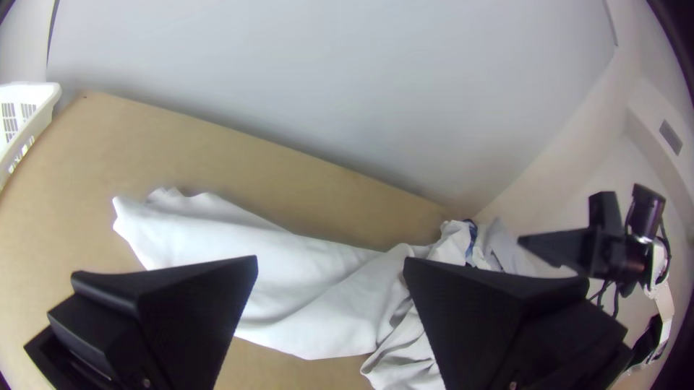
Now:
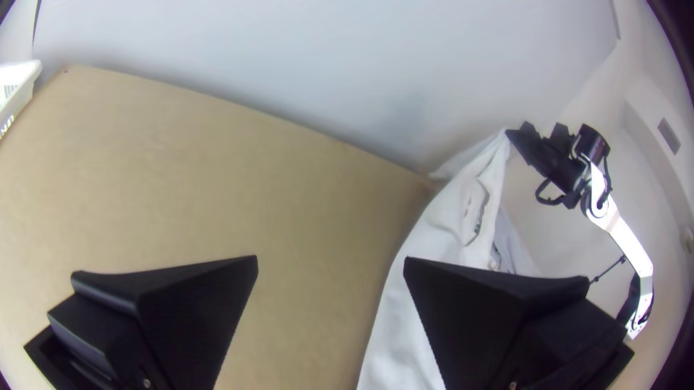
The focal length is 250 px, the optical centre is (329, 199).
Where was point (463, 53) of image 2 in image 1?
[465, 78]
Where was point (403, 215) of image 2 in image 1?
[411, 239]
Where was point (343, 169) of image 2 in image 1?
[353, 197]
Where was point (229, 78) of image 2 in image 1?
[243, 108]
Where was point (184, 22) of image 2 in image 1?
[199, 52]
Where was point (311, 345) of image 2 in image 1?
[327, 360]
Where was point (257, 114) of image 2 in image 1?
[272, 146]
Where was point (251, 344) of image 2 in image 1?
[272, 359]
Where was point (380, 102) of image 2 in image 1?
[387, 130]
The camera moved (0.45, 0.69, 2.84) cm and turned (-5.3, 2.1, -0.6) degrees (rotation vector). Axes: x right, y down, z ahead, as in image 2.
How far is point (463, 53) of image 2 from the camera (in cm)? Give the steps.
Match in image 1: (465, 78)
Lens distortion: too large to triangulate
Depth ≈ 50.8 cm
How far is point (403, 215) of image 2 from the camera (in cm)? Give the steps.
Match in image 1: (411, 239)
Lens distortion: small
Corrected for the turn = (411, 239) rotated by (5.3, -2.1, 0.6) degrees = (400, 216)
Shift in x = 400 - 403 = -3 px, too small to triangulate
Depth ≈ 46.8 cm
